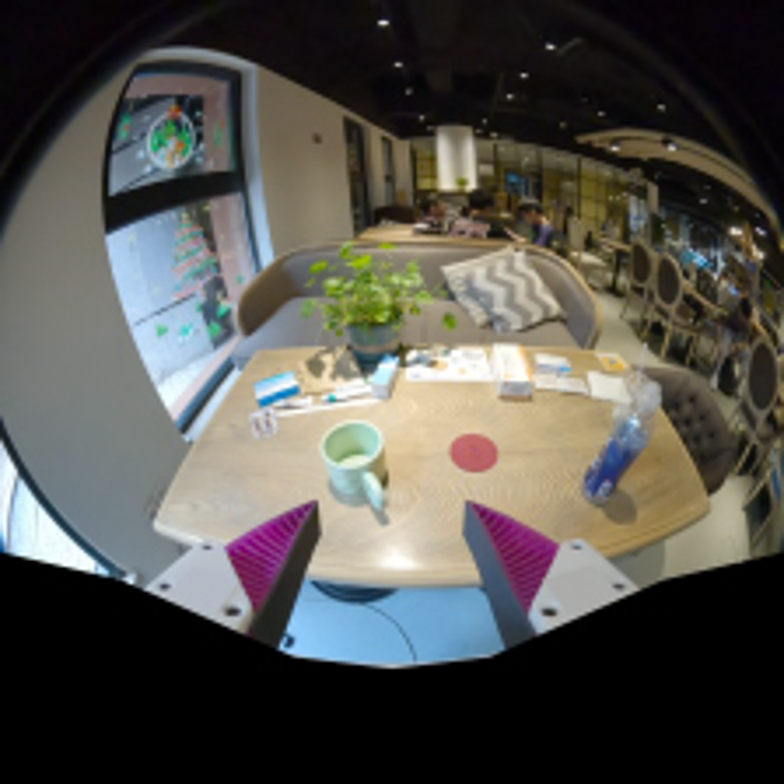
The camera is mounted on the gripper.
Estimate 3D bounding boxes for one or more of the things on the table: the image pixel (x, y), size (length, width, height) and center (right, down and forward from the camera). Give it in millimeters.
1. light green mug: [355, 453]; [146, 107, 82]; [-63, 124, 485] mm

